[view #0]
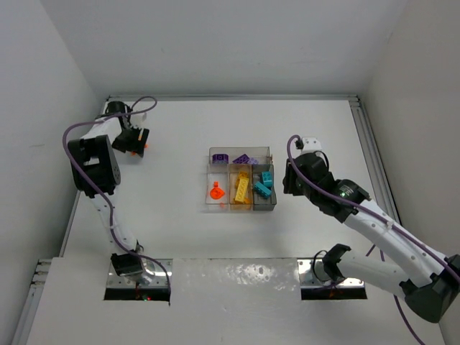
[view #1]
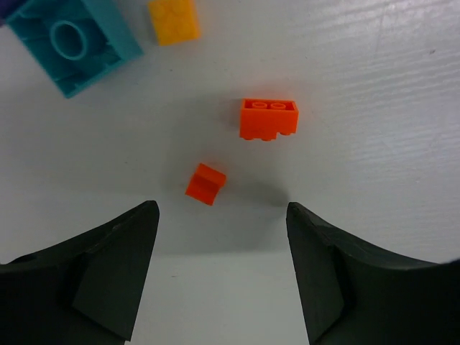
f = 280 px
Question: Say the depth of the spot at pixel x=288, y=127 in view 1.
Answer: 12 cm

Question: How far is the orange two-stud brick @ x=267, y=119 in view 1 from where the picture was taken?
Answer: 12 cm

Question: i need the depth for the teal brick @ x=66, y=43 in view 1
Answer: 11 cm

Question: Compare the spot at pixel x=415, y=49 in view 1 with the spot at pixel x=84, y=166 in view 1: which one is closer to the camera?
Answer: The spot at pixel x=415, y=49 in view 1

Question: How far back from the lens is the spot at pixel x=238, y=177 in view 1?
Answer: 15 cm

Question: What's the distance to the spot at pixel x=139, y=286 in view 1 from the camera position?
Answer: 12 cm

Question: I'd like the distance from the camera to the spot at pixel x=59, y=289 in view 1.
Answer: 7 cm

